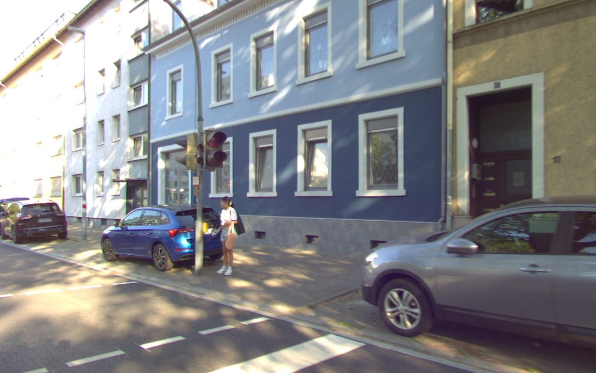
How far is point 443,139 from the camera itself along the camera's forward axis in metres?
9.16

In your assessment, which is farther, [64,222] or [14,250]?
[64,222]

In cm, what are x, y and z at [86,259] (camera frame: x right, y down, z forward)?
(-626, 208, 1198)

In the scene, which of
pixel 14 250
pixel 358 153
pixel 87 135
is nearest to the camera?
pixel 358 153

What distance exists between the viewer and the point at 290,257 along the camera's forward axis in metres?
10.8

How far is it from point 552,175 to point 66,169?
27.0 meters

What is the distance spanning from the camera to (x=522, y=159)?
352 inches

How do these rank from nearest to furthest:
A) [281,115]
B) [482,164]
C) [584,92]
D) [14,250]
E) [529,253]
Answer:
[529,253] → [584,92] → [482,164] → [281,115] → [14,250]

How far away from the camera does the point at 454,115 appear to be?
9012mm

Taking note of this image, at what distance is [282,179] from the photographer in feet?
41.5

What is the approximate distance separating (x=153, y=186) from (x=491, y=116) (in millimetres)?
14309

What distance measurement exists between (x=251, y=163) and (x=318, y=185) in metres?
2.57

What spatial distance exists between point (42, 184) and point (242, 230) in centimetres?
2766

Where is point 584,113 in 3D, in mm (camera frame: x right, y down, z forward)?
(5209, -1289, 7359)

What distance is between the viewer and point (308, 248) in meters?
11.7

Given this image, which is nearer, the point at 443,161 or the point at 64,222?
the point at 443,161

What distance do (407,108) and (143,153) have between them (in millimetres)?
14129

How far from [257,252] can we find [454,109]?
6.55 metres

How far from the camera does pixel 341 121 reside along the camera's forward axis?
11130 millimetres

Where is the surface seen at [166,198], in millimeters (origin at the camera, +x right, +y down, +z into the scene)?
(-5866, 503, 18042)

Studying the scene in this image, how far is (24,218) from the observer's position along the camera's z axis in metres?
15.7

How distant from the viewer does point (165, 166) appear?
17.9 metres

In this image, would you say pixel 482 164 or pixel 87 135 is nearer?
pixel 482 164
